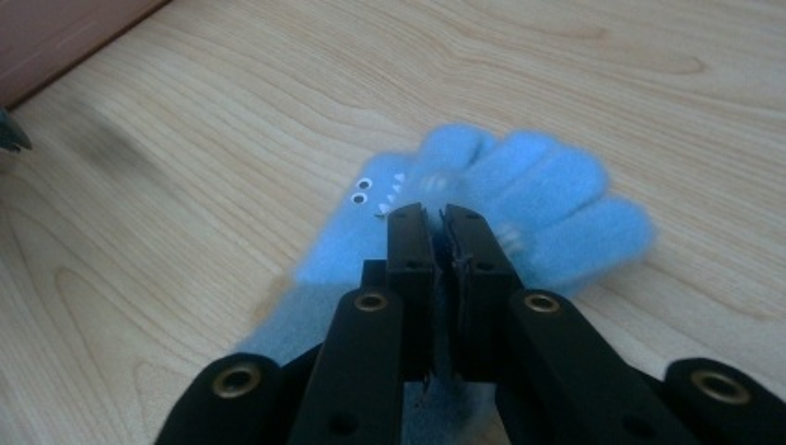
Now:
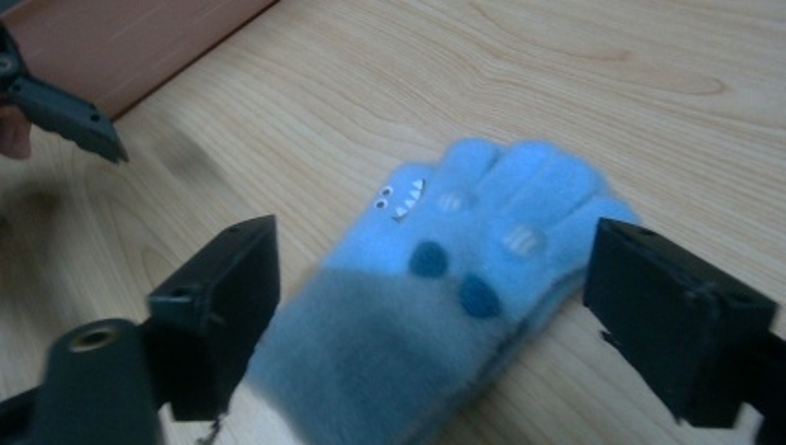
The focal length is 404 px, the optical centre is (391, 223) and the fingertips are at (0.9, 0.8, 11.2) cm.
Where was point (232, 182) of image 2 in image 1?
[169, 183]
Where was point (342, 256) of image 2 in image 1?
[318, 262]
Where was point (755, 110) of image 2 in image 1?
[736, 89]
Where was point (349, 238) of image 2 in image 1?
[325, 240]
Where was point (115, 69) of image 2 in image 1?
[7, 47]
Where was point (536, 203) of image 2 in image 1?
[532, 199]
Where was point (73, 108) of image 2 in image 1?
out of view
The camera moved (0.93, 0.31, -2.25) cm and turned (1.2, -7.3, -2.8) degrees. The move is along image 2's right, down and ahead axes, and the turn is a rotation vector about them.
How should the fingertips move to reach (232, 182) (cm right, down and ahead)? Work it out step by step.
Same point in image 1: (169, 183)
Lens distortion: small
With the camera's turn undone = (169, 183) rotated by (-1.2, 7.3, 2.8) degrees = (234, 185)
Disparity in y = 185 - 182 = 3 px, too small to triangulate
Depth ≈ 20.5 cm
Right of the camera = (x - centre x) * depth / focal length = (232 - 391) * 20.5 / 404 = -8.1 cm
Down from the camera = (y - centre y) * depth / focal length = (182 - 223) * 20.5 / 404 = -2.1 cm
From the fingertips = (right, down, depth) - fingertips = (-8.1, -2.1, 20.5) - (0.9, 0.8, 11.2) = (-9.0, -2.9, 9.3) cm
Between the fingers? no
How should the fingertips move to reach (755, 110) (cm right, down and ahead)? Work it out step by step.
Same point in image 1: (736, 89)
Lens distortion: small
With the camera's turn undone = (736, 89) rotated by (-1.2, 7.3, 2.8) degrees = (841, 102)
Disparity in x = 841 - 755 = 86 px
Pixels from centre = 841 - 391 = 450 px
Depth = (focal length * move right - pixels from centre * move ahead) / disparity = (404 * 0.93 - 450 * (-2.25)) / 86 = (375.72 - (-1012.5)) / 86 = 1388.22 / 86 = 16.1 cm
Right of the camera ≈ 14.7 cm
Down from the camera ≈ -4.6 cm
From the fingertips = (right, down, depth) - fingertips = (14.7, -4.6, 16.1) - (0.9, 0.8, 11.2) = (13.8, -5.4, 4.9) cm
Between the fingers? no
